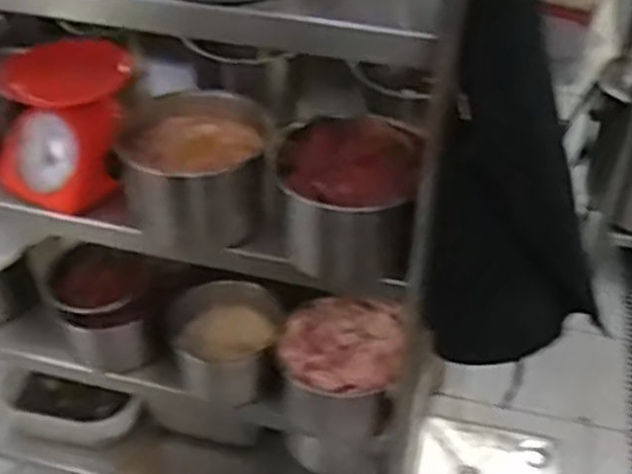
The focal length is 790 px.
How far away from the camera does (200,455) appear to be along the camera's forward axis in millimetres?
1477

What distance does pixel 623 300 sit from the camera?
80.12 inches

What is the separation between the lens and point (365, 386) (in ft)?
3.551

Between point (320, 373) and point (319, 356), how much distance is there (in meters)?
0.028

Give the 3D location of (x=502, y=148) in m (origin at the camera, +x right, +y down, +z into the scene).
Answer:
(0.178, -0.084, 0.761)

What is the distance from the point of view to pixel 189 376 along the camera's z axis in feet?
3.821

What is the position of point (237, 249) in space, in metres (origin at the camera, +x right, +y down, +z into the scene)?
(-0.099, 0.017, 0.990)

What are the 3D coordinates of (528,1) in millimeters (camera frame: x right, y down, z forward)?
(186, -205, 696)

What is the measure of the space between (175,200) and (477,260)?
0.375m

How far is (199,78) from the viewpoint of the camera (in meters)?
1.212

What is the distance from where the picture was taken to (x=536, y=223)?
0.808 meters

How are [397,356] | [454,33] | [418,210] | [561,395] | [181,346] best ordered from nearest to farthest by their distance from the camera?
[454,33] → [418,210] → [397,356] → [181,346] → [561,395]

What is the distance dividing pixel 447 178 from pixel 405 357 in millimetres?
349

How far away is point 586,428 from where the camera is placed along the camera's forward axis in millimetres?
1734

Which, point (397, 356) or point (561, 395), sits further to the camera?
point (561, 395)

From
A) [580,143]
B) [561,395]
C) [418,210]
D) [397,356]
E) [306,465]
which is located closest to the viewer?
[418,210]

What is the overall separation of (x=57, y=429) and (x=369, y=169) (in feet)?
2.846

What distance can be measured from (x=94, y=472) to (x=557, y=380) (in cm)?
102.1

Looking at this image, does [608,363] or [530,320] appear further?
[608,363]

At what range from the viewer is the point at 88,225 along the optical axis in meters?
1.056

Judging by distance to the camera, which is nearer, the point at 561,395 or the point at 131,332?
the point at 131,332

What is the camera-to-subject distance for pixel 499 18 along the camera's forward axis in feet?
2.298

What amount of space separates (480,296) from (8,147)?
0.661 meters
